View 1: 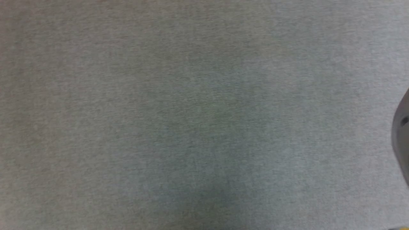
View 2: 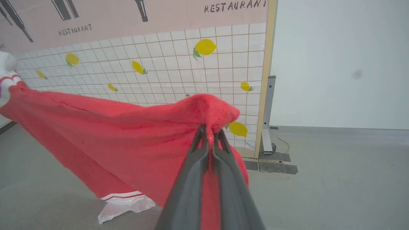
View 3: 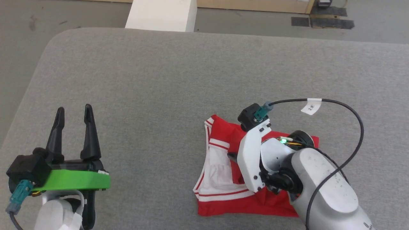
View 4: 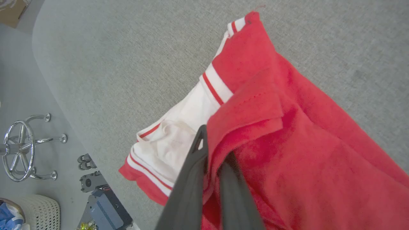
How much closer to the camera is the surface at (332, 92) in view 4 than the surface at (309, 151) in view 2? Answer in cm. 66.8 cm
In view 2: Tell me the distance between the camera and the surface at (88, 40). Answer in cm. 59.5 cm
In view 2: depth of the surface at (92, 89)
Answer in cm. 75.8 cm
